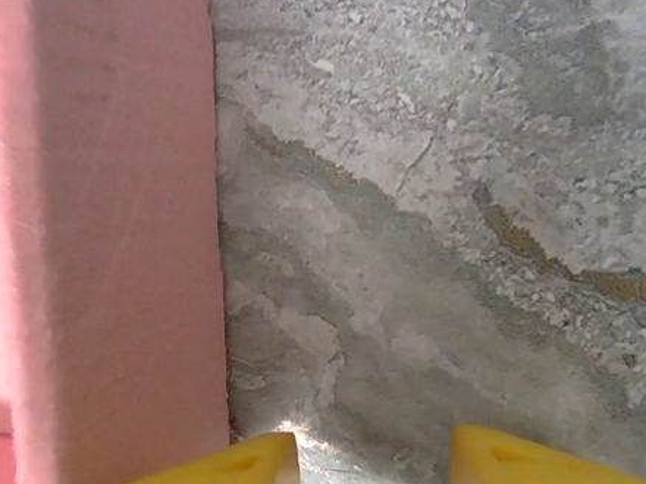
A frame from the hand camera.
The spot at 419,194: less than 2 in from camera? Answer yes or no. No.
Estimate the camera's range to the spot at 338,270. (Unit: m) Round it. 0.10 m.
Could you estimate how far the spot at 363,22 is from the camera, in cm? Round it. 9 cm.
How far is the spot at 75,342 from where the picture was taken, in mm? 74 mm.
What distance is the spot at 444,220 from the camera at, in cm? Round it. 9 cm.
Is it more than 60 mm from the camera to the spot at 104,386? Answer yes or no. Yes.
